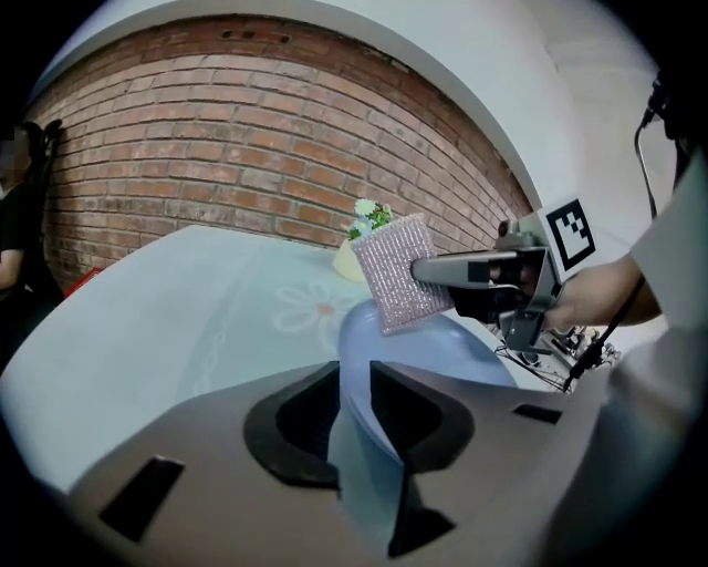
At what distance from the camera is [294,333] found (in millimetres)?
180

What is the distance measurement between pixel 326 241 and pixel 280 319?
0.383m

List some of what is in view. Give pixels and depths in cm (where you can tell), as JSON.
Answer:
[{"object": "plate", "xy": [443, 352]}, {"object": "flat square scrubber", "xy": [399, 285], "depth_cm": 18.4}]

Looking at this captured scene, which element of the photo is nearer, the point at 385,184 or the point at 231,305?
the point at 231,305

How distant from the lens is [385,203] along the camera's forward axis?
1.727 ft

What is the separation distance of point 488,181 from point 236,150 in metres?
1.015

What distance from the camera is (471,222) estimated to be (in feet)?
2.243

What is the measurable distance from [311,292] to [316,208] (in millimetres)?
318

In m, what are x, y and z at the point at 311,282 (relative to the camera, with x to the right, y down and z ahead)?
(-0.077, 0.000, 0.298)

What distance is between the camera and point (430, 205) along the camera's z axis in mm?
579

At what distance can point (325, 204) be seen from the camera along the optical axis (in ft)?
1.552

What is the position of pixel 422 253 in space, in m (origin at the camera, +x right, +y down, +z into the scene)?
(0.075, -0.033, 0.175)

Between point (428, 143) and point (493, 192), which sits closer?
point (428, 143)

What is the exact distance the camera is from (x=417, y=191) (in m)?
0.537

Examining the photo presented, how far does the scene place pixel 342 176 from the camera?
0.448 meters

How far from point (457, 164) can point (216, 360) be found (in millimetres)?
868

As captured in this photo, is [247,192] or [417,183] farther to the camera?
[417,183]

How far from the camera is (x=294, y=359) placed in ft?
0.494
